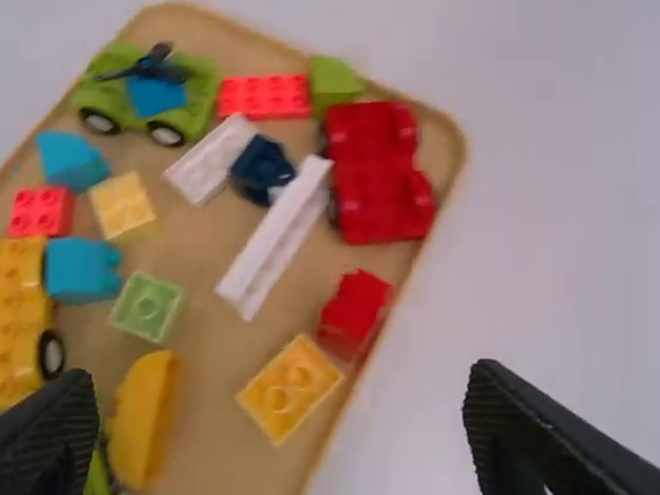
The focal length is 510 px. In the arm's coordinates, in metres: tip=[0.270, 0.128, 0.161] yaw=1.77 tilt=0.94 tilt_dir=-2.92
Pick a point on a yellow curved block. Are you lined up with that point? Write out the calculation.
Yellow curved block: pixel (145, 415)
Where the gripper would land if it went straight down: (295, 445)
Error right in the image ≈ -0.074 m
Error up in the image ≈ 0.012 m
Image right, in the arm's axes = (cos(yaw), sin(yaw)) = (cos(1.77), sin(1.77)) = (-0.198, 0.980)
Image up, in the arm's axes = (-sin(yaw), cos(yaw)) = (-0.980, -0.198)
Move = error right × image right + error up × image up = -0.074 × (-0.198, 0.980) + 0.012 × (-0.980, -0.198) = (0.003, -0.075) m
Goal = tip + move = (0.270, 0.128) + (0.003, -0.075) = (0.273, 0.053) m
Length of the move = √(0.003² + (-0.075)²) = 0.075 m
Lined up (within 0.02 m)? 0.075 ≥ 0.02, so no
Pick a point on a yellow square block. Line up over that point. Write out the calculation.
Yellow square block: pixel (292, 388)
Where the gripper would land if it went straight down: (295, 445)
Error right in the image ≈ -0.001 m
Error up in the image ≈ 0.026 m
Image right, in the arm's axes = (cos(yaw), sin(yaw)) = (cos(1.77), sin(1.77)) = (-0.198, 0.980)
Image up, in the arm's axes = (-sin(yaw), cos(yaw)) = (-0.980, -0.198)
Move = error right × image right + error up × image up = -0.001 × (-0.198, 0.980) + 0.026 × (-0.980, -0.198) = (-0.025, -0.006) m
Goal = tip + move = (0.270, 0.128) + (-0.025, -0.006) = (0.245, 0.122) m
Length of the move = √((-0.025)² + (-0.006)²) = 0.026 m
Lined up before moving (within 0.02 m)? 0.026 ≥ 0.02, so no
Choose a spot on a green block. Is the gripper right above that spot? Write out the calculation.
Green block: pixel (149, 308)
Where the gripper would land if it went straight down: (295, 445)
Error right in the image ≈ -0.082 m
Error up in the image ≈ 0.071 m
Image right, in the arm's axes = (cos(yaw), sin(yaw)) = (cos(1.77), sin(1.77)) = (-0.198, 0.980)
Image up, in the arm's axes = (-sin(yaw), cos(yaw)) = (-0.980, -0.198)
Move = error right × image right + error up × image up = -0.082 × (-0.198, 0.980) + 0.071 × (-0.980, -0.198) = (-0.053, -0.094) m
Goal = tip + move = (0.270, 0.128) + (-0.053, -0.094) = (0.217, 0.034) m
Length of the move = √((-0.053)² + (-0.094)²) = 0.108 m
Lined up (within 0.02 m)? 0.108 ≥ 0.02, so no
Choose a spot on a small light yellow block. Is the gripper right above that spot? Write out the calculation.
Small light yellow block: pixel (122, 206)
Where the gripper would land if it went straight down: (295, 445)
Error right in the image ≈ -0.104 m
Error up in the image ≈ 0.134 m
Image right, in the arm's axes = (cos(yaw), sin(yaw)) = (cos(1.77), sin(1.77)) = (-0.198, 0.980)
Image up, in the arm's axes = (-sin(yaw), cos(yaw)) = (-0.980, -0.198)
Move = error right × image right + error up × image up = -0.104 × (-0.198, 0.980) + 0.134 × (-0.980, -0.198) = (-0.111, -0.128) m
Goal = tip + move = (0.270, 0.128) + (-0.111, -0.128) = (0.159, 0.000) m
Length of the move = √((-0.111)² + (-0.128)²) = 0.169 m
Lined up (within 0.02 m)? 0.169 ≥ 0.02, so no
